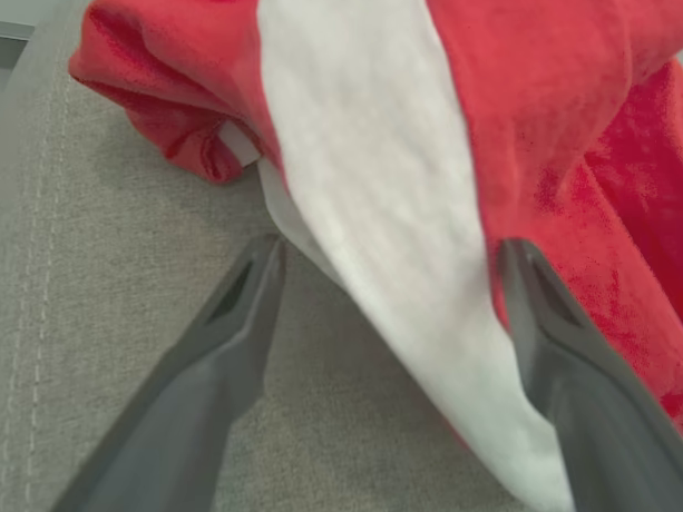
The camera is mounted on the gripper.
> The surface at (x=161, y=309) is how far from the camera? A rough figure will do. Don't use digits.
One hundred seventy-six millimetres.
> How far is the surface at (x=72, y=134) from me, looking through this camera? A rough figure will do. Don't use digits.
Two hundred seventeen millimetres.
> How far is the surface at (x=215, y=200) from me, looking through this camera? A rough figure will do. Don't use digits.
One hundred ninety-seven millimetres.
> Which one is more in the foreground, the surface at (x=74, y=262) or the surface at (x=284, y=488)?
The surface at (x=284, y=488).
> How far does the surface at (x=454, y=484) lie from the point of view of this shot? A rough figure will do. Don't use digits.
One hundred sixty millimetres.
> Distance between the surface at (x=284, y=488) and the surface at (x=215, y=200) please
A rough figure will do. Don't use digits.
Ninety-eight millimetres.
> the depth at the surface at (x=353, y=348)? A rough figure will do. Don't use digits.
One hundred seventy-four millimetres.
